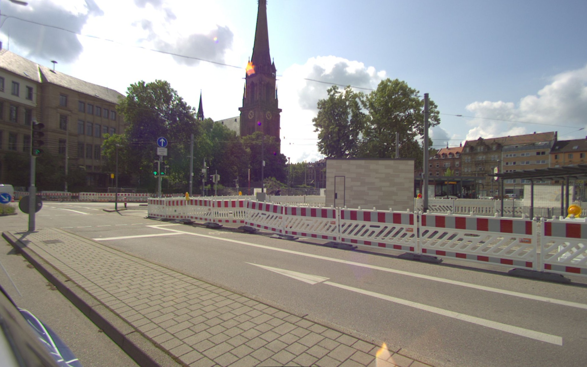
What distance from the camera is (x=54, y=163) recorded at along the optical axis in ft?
159

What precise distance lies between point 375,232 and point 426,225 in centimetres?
581

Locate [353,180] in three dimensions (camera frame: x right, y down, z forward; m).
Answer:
(2.74, -0.07, 12.97)

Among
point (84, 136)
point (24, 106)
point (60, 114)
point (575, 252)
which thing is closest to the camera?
point (575, 252)

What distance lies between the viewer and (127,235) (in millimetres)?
10228

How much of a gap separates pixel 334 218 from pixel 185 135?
54691 mm

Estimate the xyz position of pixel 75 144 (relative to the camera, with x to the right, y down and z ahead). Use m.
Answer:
(-40.77, -6.98, 58.25)

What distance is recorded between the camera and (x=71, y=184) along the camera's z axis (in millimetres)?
45581

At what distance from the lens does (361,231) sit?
12793 millimetres

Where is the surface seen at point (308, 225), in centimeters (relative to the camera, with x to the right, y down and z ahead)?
(96, 204, 1479)

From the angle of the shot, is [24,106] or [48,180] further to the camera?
[24,106]

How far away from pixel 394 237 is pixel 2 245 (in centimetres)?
1188

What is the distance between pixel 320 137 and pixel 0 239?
4944 cm

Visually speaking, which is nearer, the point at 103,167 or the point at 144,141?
the point at 144,141

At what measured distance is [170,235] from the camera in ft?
34.1

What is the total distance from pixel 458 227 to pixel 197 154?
174 feet

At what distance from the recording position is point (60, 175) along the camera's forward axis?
151ft

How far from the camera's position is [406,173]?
12731mm

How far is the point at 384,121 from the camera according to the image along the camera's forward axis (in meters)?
49.6

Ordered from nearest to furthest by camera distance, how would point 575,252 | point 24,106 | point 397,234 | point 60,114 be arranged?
1. point 575,252
2. point 397,234
3. point 24,106
4. point 60,114

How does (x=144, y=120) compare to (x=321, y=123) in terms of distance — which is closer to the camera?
(x=144, y=120)

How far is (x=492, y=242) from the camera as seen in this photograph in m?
10.6

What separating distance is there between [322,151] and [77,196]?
36995mm
